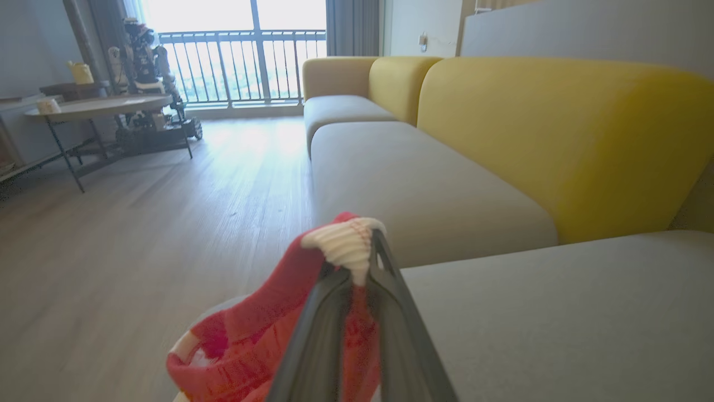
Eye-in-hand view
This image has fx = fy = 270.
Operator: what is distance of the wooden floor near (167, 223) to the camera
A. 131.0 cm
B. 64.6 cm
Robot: A.
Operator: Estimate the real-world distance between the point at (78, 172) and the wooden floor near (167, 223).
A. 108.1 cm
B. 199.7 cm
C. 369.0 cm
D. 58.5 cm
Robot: A.
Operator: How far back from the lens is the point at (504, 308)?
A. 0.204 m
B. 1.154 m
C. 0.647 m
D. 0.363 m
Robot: D.
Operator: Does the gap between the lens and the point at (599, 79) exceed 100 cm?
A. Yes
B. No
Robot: B.
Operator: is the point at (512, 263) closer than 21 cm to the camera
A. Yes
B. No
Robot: B.
